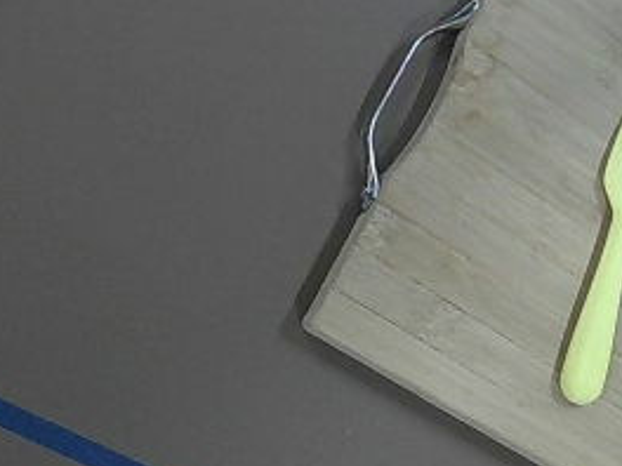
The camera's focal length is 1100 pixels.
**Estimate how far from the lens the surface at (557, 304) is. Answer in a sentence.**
The range from the camera to the surface at (557, 304) is 51.3 cm.

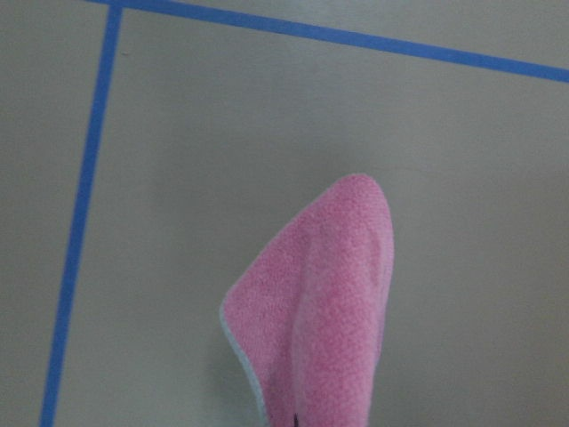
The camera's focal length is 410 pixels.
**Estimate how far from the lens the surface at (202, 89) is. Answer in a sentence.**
The range from the camera to the surface at (202, 89) is 29.5 cm.

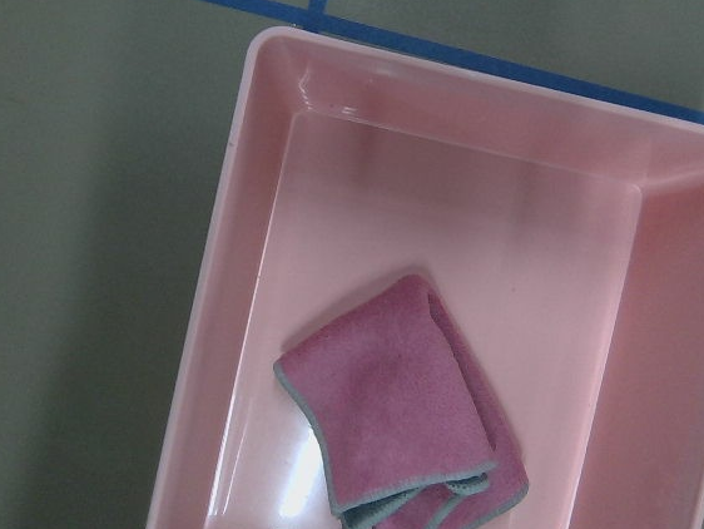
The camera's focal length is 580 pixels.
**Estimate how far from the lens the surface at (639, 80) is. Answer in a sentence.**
The range from the camera to the surface at (639, 80) is 34.8 cm.

